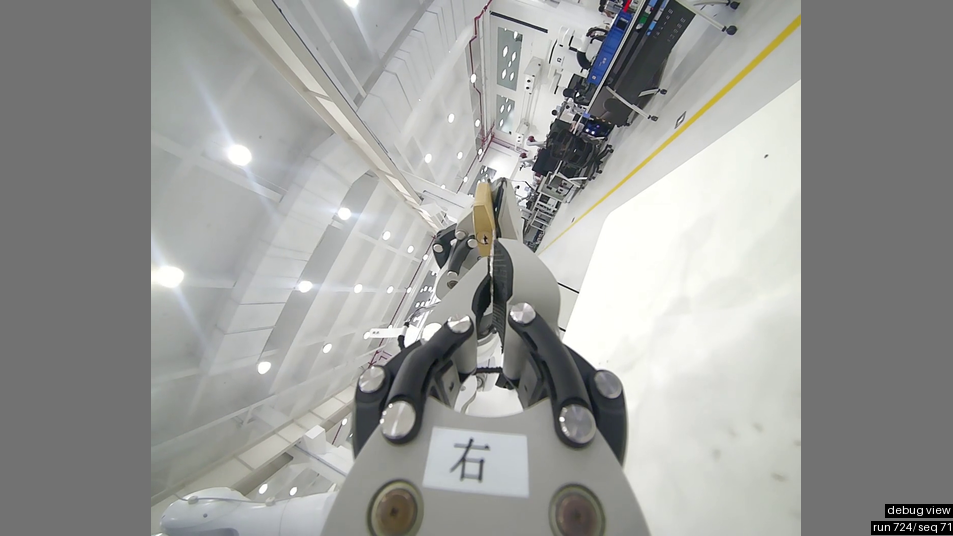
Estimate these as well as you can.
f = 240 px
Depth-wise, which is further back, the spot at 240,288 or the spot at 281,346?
The more distant is the spot at 281,346.

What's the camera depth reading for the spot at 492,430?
I'd estimate 0.066 meters.

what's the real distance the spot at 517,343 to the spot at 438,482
About 0.054 meters, straight-line.

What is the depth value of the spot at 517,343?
Maybe 0.099 meters.

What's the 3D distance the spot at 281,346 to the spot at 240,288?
That's roughly 1.567 meters.

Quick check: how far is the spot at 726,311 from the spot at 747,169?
Around 0.191 meters, point to point.

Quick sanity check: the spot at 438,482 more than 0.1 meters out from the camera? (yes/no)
no

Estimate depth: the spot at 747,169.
Close to 0.284 meters.

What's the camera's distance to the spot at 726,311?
Estimated at 0.237 meters.

